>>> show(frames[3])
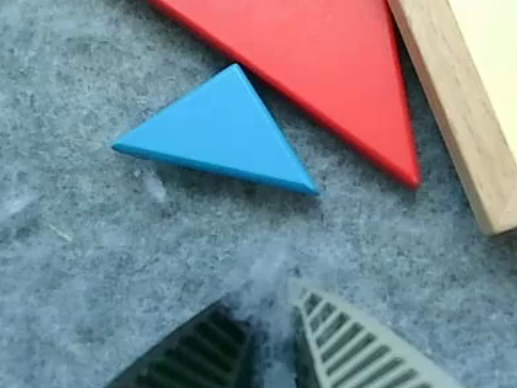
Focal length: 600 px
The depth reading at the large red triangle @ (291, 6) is 0.13m.
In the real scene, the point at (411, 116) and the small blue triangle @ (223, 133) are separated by 0.04m, point to point.
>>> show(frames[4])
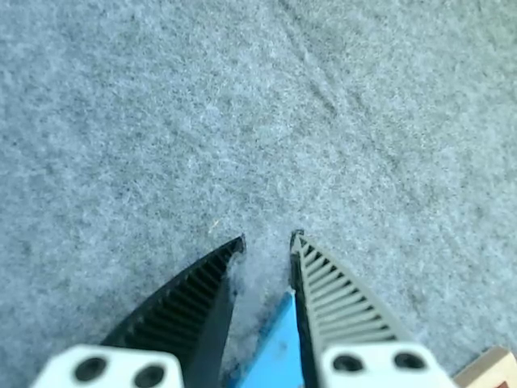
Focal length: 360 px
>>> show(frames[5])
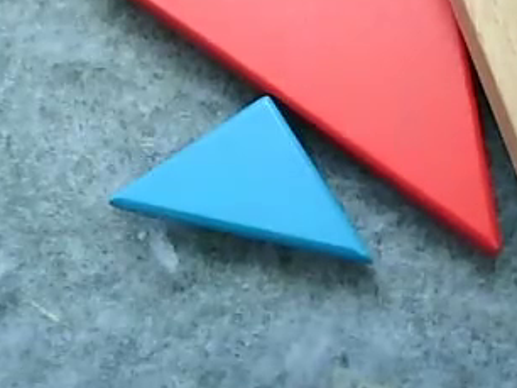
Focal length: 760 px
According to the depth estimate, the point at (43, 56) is 0.16m from the camera.
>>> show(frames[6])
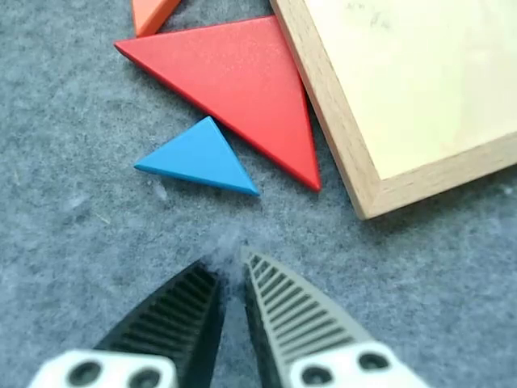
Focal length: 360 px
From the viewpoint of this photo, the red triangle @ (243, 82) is 0.13m away.
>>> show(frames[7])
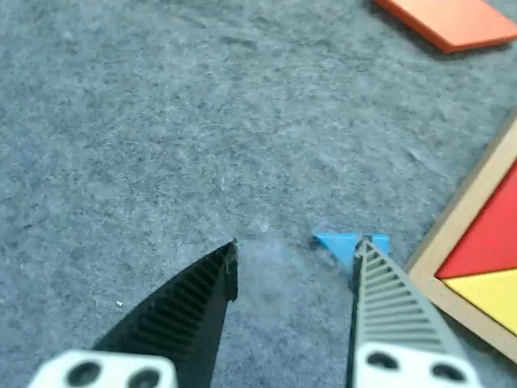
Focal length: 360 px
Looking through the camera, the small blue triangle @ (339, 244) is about 0.17m away.
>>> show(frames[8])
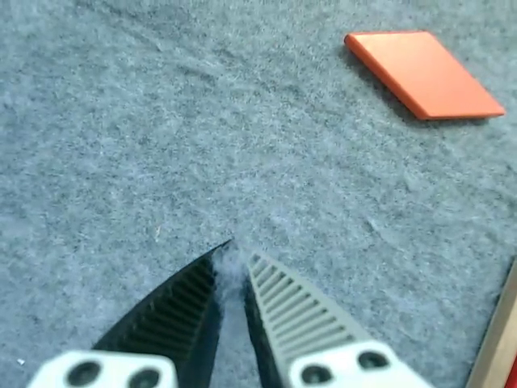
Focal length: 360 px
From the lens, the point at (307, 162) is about 0.16m away.
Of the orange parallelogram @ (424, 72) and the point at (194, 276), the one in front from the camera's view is the point at (194, 276).
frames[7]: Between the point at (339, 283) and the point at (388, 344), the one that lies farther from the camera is the point at (339, 283).
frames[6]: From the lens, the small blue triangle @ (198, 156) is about 0.13m away.
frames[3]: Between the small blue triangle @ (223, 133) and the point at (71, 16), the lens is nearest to the small blue triangle @ (223, 133).
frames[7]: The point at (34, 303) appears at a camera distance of 0.18m.
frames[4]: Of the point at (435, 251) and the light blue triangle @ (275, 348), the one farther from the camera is the point at (435, 251).
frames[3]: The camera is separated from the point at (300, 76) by 0.13m.
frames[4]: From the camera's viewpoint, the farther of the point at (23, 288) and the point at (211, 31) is the point at (211, 31).
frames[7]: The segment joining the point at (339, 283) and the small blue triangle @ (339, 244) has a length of 0.02m.
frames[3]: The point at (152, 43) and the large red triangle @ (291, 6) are 0.04m apart.
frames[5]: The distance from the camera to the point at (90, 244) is 0.15m.
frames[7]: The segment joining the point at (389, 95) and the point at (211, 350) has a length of 0.14m.
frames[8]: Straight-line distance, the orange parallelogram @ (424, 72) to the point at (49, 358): 0.20m.
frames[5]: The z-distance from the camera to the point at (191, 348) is 0.14m.
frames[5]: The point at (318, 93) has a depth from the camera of 0.13m.
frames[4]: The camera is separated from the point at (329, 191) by 0.15m.
